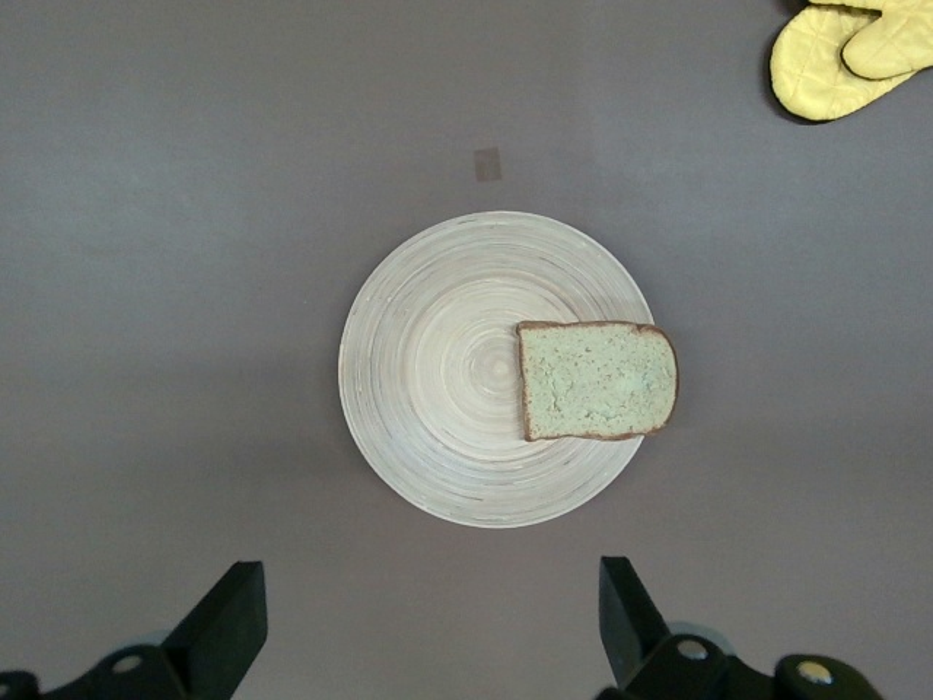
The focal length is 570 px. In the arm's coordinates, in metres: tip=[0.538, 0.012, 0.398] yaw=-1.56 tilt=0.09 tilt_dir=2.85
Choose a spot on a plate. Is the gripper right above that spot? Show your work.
Plate: at (423, 378)
Going straight down, the gripper lands at: (471, 349)
Offset right in the image ≈ -0.048 m
Offset up in the image ≈ -0.027 m
Image right, in the arm's axes = (cos(yaw), sin(yaw)) = (cos(-1.56), sin(-1.56)) = (0.011, -1.000)
Image up, in the arm's axes = (-sin(yaw), cos(yaw)) = (1.000, 0.011)
Move = offset right × image right + offset up × image up = -0.048 × (0.011, -1.000) + (-0.027) × (1.000, 0.011) = (-0.028, 0.048) m
Target = tip + move = (0.538, 0.012) + (-0.028, 0.048) = (0.510, 0.060) m
Distance to move = √((-0.028)² + 0.048²) = 0.056 m
Lined up (within 0.02 m)? 0.056 ≥ 0.02, so no
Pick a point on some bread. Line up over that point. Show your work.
Bread: at (596, 381)
Going straight down, the gripper lands at: (471, 349)
Offset right in the image ≈ 0.116 m
Offset up in the image ≈ -0.026 m
Image right, in the arm's axes = (cos(yaw), sin(yaw)) = (cos(-1.56), sin(-1.56)) = (0.011, -1.000)
Image up, in the arm's axes = (-sin(yaw), cos(yaw)) = (1.000, 0.011)
Move = offset right × image right + offset up × image up = 0.116 × (0.011, -1.000) + (-0.026) × (1.000, 0.011) = (-0.025, -0.116) m
Target = tip + move = (0.538, 0.012) + (-0.025, -0.116) = (0.513, -0.104) m
Distance to move = √((-0.025)² + (-0.116)²) = 0.119 m
Lined up before the move (within 0.02 m)? 0.119 ≥ 0.02, so no
